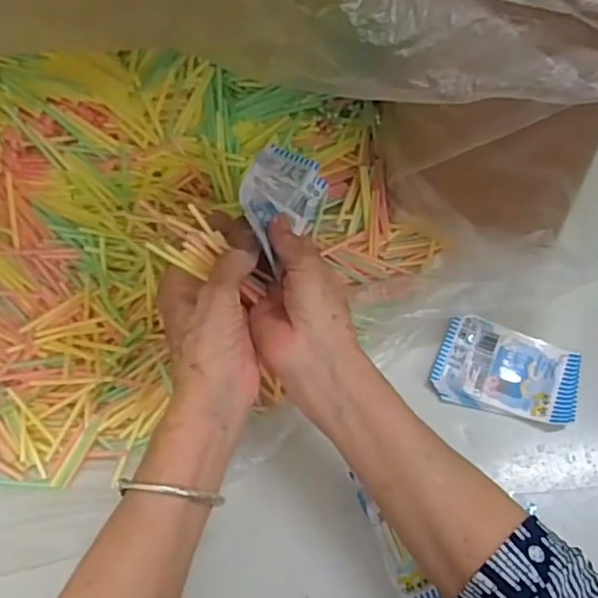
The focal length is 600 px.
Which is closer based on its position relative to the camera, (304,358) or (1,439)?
(304,358)

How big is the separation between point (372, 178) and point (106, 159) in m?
0.215

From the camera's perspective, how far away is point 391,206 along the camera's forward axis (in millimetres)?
521

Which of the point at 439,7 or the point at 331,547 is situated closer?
the point at 439,7

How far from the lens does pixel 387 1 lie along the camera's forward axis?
300 mm

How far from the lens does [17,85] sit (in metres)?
0.513

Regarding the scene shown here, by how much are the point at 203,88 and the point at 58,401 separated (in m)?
0.274

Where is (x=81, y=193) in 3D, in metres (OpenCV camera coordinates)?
(-0.167, -0.078, 0.525)

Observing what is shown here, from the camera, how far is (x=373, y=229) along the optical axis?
52.3cm

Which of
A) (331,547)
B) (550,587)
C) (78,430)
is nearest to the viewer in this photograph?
(550,587)

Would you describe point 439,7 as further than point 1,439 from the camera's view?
No

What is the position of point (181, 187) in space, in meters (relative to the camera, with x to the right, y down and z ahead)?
(-0.093, -0.089, 0.541)

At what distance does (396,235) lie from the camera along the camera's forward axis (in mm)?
521

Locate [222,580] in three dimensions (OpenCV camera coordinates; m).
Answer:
(-0.053, 0.205, 0.425)

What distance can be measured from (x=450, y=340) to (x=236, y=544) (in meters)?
0.228

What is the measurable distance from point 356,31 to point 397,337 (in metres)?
0.241

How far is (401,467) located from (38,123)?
1.267 feet

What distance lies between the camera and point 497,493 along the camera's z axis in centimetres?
32.6

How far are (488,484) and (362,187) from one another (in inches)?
11.29

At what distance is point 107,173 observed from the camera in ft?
1.725

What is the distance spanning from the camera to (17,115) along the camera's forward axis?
510 mm

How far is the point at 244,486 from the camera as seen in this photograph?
448 mm

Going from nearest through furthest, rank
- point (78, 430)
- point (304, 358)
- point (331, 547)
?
point (304, 358) < point (331, 547) < point (78, 430)
